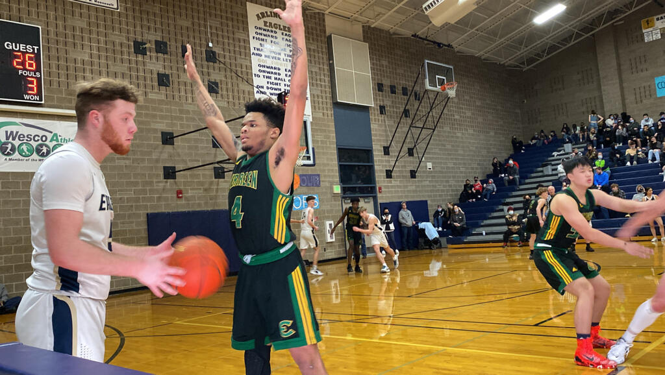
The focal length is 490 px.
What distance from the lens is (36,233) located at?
5.87 ft

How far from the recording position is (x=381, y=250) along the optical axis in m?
17.7

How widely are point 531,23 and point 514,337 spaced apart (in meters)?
19.3

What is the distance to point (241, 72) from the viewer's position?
14336 millimetres

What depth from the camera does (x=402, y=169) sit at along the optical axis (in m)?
18.9

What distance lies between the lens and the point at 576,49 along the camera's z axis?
2383cm

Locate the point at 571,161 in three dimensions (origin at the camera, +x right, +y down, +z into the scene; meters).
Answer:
(2.01, -0.22, 4.12)

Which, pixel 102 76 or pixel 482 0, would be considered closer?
pixel 102 76

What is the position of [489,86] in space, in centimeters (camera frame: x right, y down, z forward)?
(750, -483, 2344)

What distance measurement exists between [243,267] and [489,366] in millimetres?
2246

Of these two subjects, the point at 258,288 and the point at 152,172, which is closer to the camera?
the point at 258,288

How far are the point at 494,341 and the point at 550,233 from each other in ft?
3.69

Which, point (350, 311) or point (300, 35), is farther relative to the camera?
point (350, 311)

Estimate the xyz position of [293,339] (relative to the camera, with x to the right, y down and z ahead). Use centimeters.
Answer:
(-19, 74, 240)

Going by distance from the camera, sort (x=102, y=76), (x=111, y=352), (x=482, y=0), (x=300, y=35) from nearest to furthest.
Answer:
1. (x=300, y=35)
2. (x=111, y=352)
3. (x=102, y=76)
4. (x=482, y=0)

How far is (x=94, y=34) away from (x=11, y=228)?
485cm

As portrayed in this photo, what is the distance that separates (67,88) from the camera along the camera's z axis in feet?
36.7

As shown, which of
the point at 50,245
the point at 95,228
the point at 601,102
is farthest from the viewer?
the point at 601,102

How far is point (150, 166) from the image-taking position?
12.2 m

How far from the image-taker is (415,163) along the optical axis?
63.6 feet

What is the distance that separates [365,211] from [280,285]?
9.07 meters

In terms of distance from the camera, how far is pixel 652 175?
16438 mm

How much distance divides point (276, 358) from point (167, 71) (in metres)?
10.2
